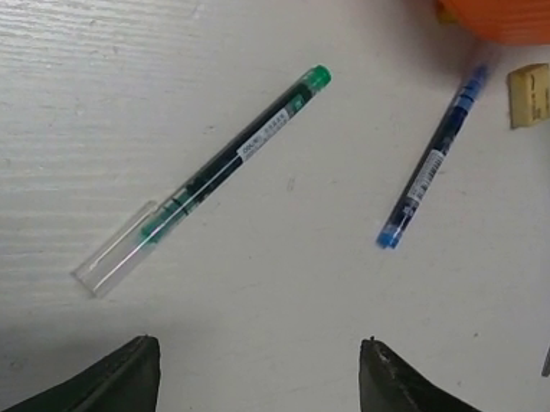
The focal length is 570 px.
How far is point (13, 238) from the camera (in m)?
0.207
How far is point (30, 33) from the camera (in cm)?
19.3
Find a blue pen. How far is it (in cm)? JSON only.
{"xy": [432, 156], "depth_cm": 30.3}
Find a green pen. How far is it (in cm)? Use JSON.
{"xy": [203, 182], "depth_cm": 23.5}
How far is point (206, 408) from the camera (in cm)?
27.4
